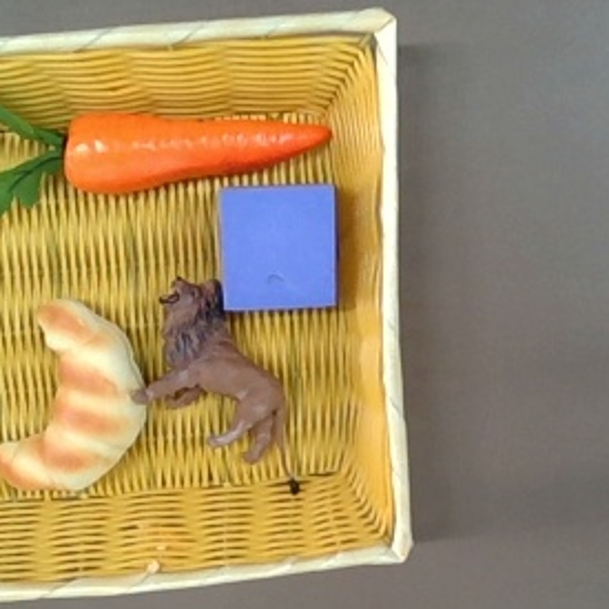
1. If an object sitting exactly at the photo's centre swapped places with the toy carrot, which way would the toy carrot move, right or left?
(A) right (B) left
(A)
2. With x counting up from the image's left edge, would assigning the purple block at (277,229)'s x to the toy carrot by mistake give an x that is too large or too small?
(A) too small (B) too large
(B)
